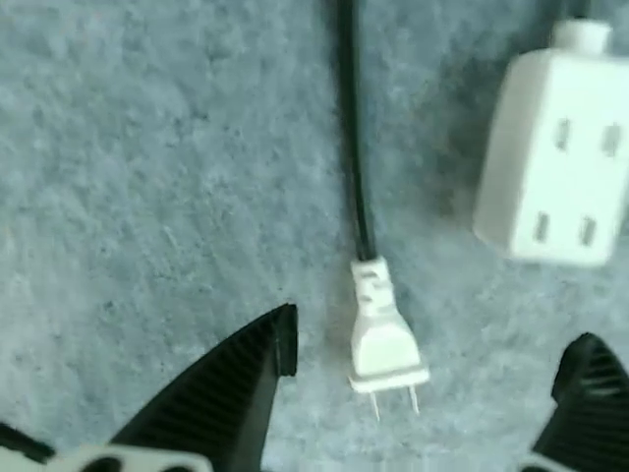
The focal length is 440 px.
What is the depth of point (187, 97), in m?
0.110
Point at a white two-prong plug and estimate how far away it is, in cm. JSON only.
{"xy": [382, 343], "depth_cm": 12.8}
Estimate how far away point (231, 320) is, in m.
0.136
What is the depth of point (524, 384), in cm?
15.0
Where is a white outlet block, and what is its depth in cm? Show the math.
Location: (558, 156)
Opposite edges: (541, 262), (583, 20)
Span in pixels = sqrt((583 - 541)^2 + (262 - 20)^2) = 246 px
Real span ≈ 5.7 cm
Depth = focal length * real span / span in pixels = 440 * 5.7 / 246 = 10.2 cm
